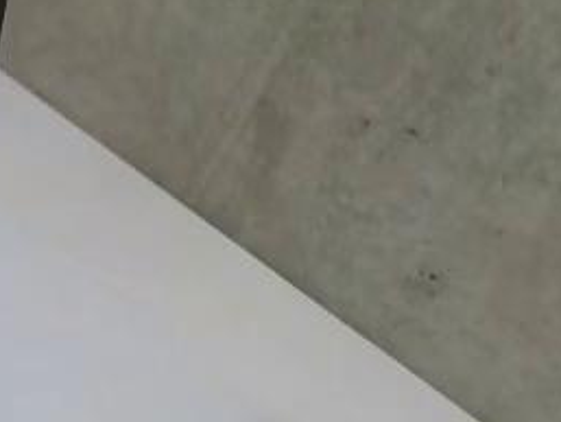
### How far back from the lens is the point at [22, 208]?
24.7in

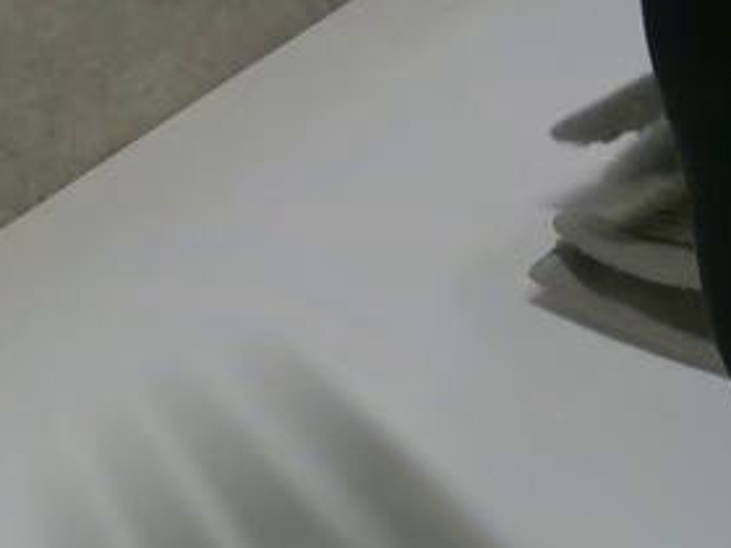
### How far back from the lens is the point at [471, 137]?
16.2in

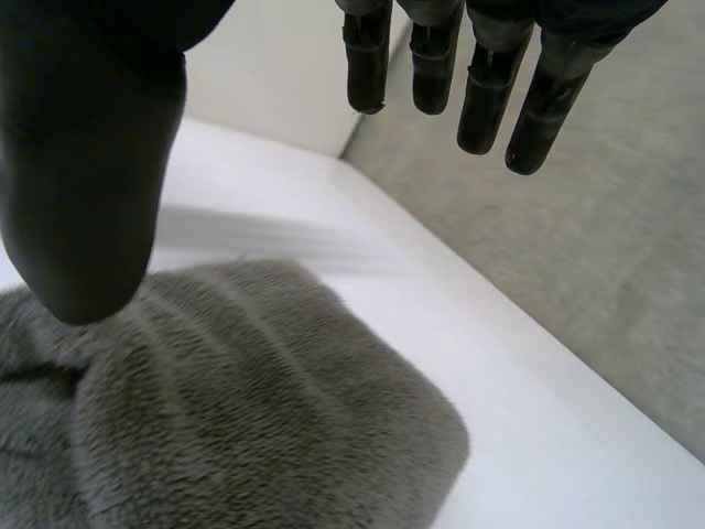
### How far back from the lens is the point at [198, 76]?
26.0in

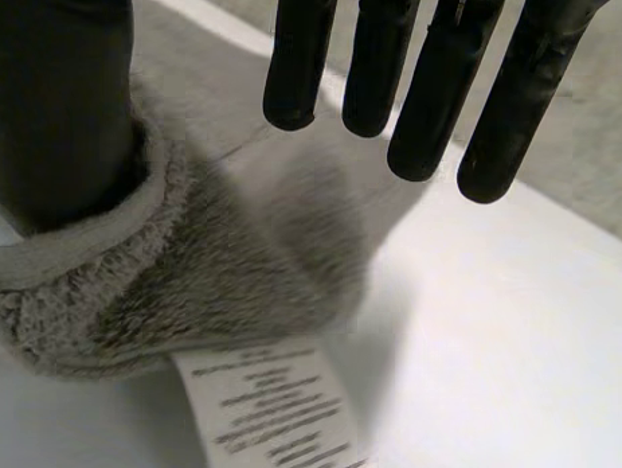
### How far back from the lens is the point at [578, 229]?
21.9in

